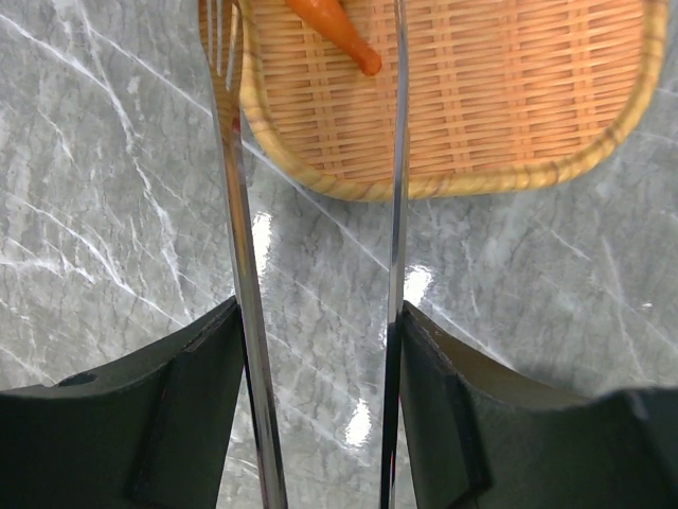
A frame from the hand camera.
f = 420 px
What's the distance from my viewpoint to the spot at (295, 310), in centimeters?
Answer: 24.0 cm.
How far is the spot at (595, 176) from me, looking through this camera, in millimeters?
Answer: 227 mm.
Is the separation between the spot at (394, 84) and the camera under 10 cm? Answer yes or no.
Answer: No.
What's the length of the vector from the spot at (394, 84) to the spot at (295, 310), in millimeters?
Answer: 132 mm.
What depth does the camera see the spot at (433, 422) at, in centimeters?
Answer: 8.8 cm.
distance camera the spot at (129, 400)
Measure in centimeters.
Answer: 6.6 cm.
